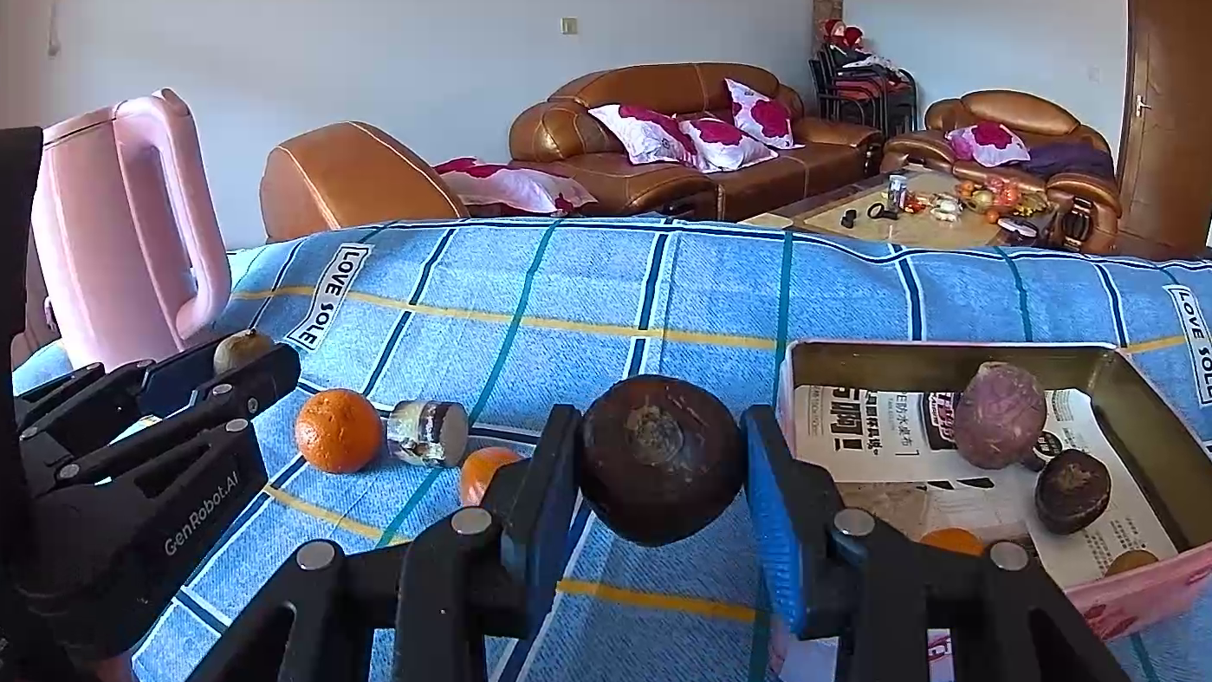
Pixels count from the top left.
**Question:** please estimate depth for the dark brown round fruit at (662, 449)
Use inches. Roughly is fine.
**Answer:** Approximately 4 inches.

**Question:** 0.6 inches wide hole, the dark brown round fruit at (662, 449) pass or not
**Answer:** No.

